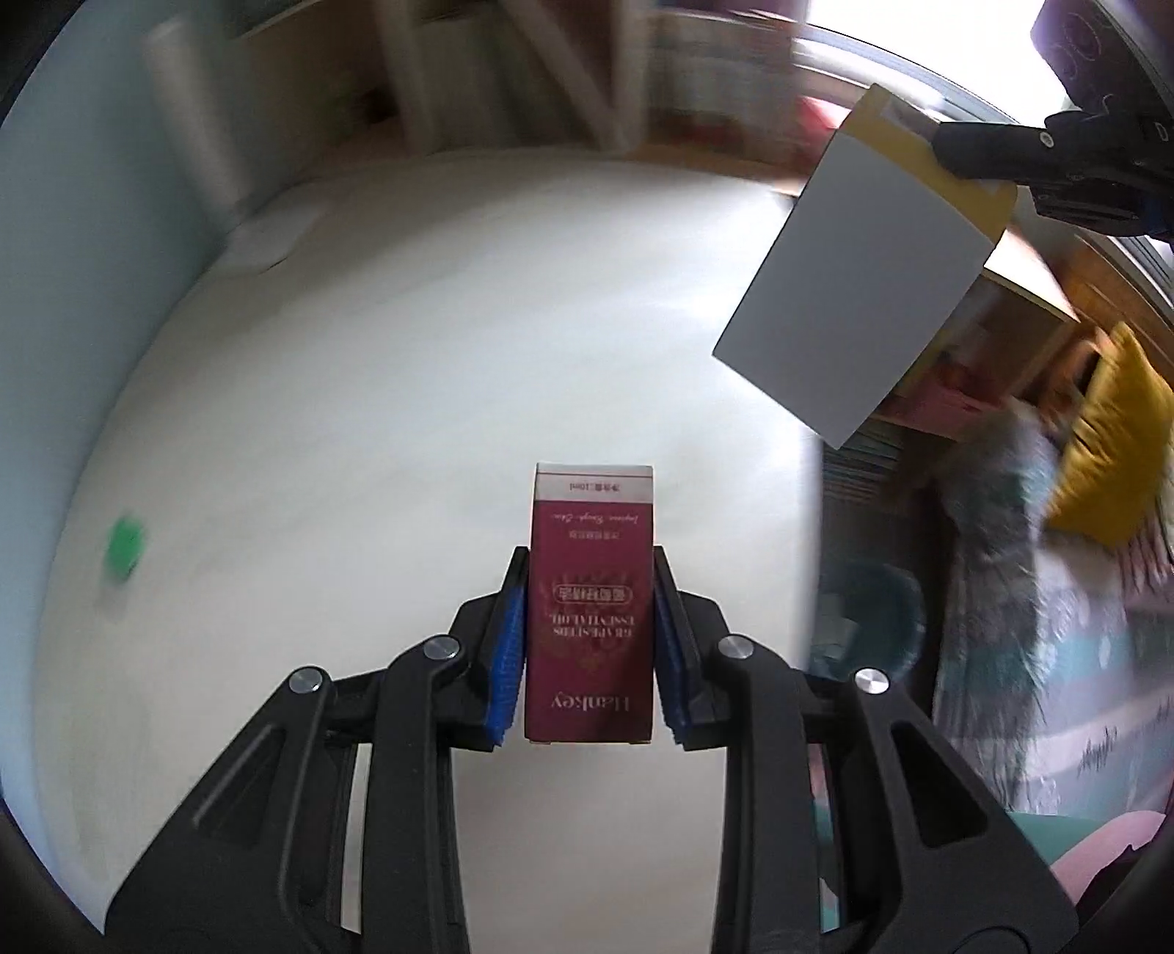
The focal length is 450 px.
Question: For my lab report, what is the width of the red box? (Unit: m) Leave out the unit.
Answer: 0.028

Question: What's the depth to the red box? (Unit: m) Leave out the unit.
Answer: 0.099

